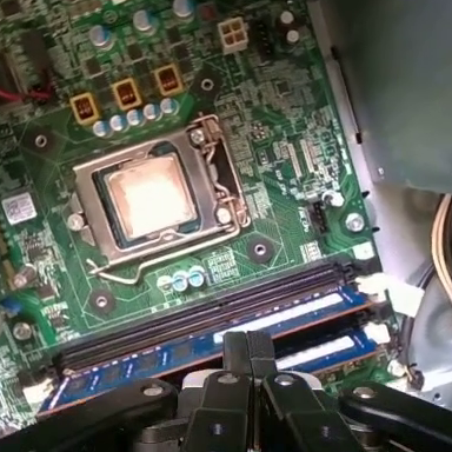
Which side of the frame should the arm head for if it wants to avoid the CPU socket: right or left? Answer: Right
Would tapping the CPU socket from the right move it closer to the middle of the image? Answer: No
